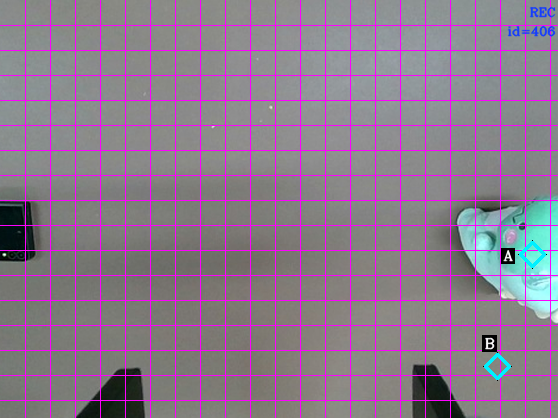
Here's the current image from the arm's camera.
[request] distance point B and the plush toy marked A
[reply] Somewhere around 28.4 cm.
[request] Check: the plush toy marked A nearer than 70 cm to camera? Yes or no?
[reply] yes
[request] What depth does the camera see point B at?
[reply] It's about 65.4 cm away.
